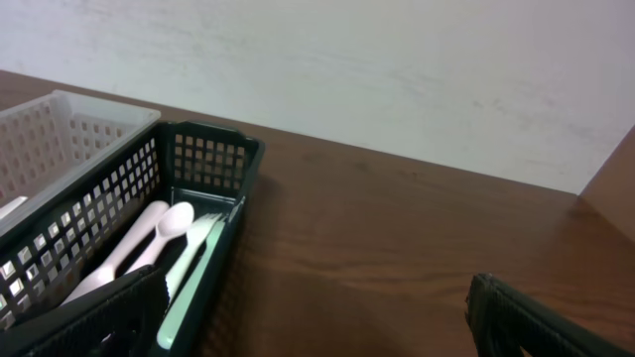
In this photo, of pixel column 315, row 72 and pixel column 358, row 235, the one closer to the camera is pixel column 358, row 235.
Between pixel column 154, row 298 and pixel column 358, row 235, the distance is 31.7 centimetres.
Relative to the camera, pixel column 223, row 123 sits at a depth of 58.7 centimetres.
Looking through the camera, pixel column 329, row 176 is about 50.1 centimetres away.
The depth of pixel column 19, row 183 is 31.8 centimetres.
